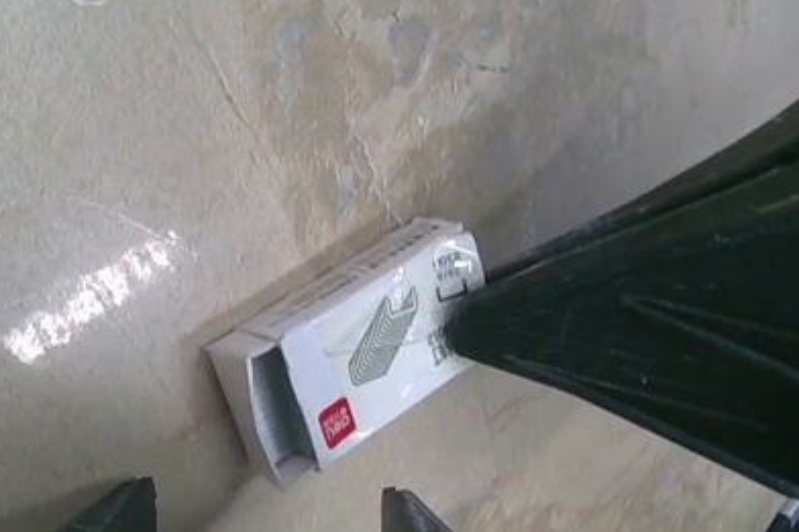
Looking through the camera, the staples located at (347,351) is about 6.2 inches away.
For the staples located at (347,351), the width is 1.3 inches.
